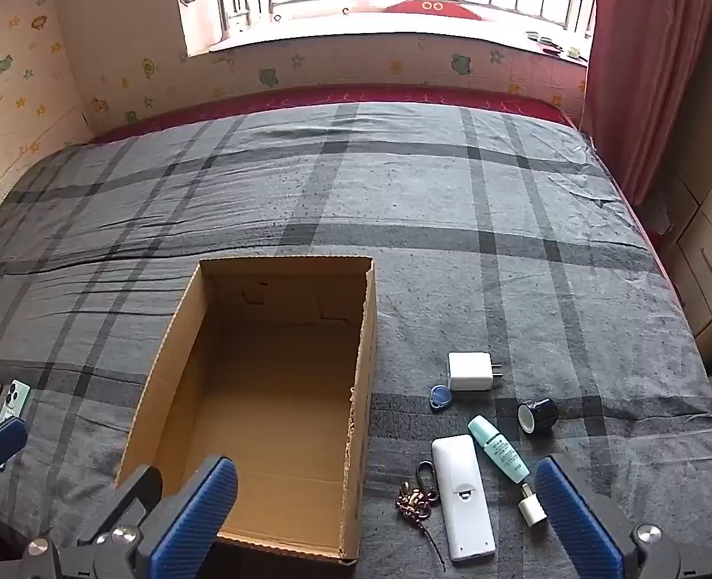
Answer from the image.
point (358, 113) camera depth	87.8 centimetres
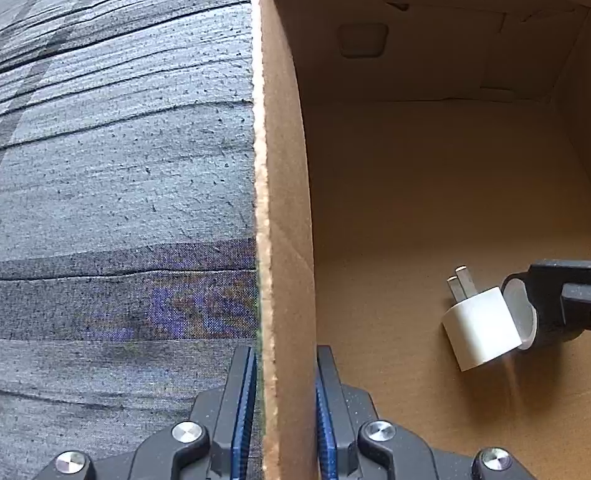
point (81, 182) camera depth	22.8 centimetres
